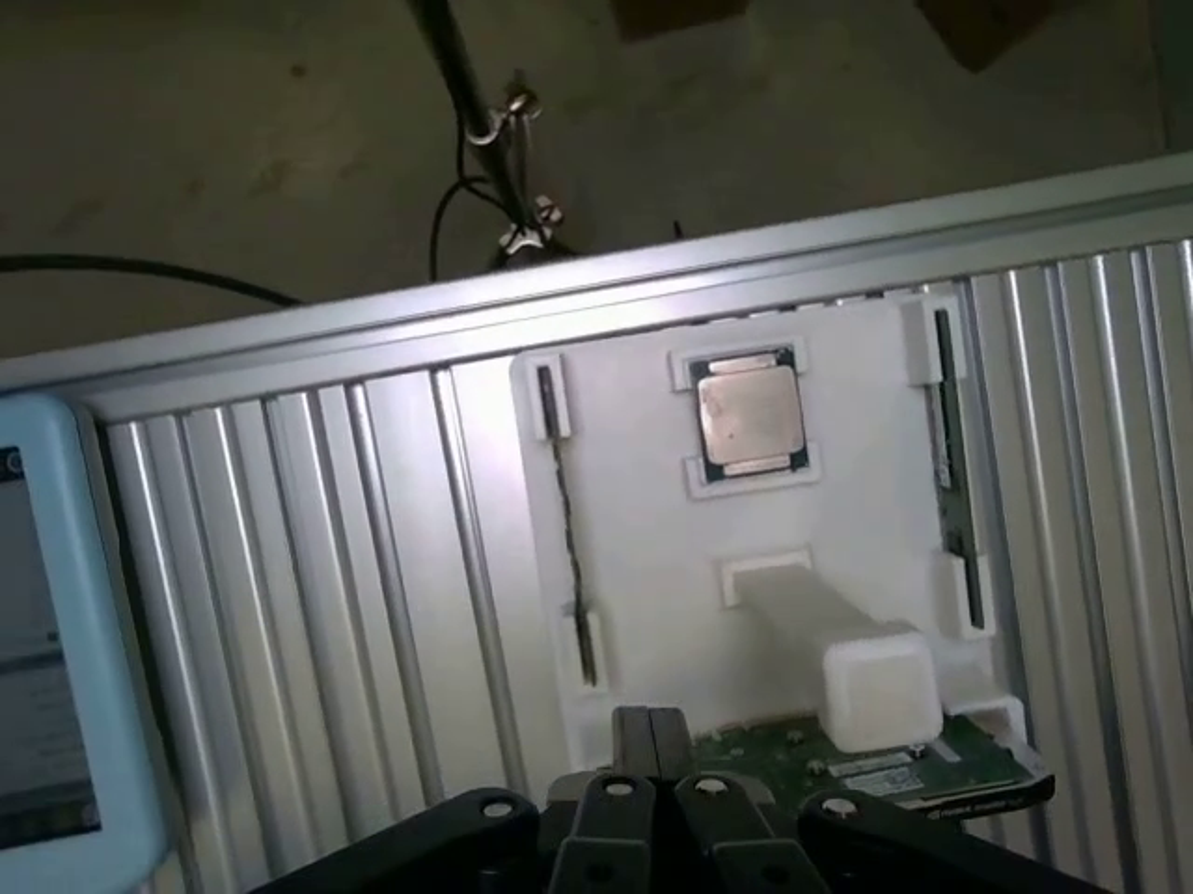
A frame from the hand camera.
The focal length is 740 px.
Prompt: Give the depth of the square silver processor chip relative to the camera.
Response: Approx. 31.0 cm

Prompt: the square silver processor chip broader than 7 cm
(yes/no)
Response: No

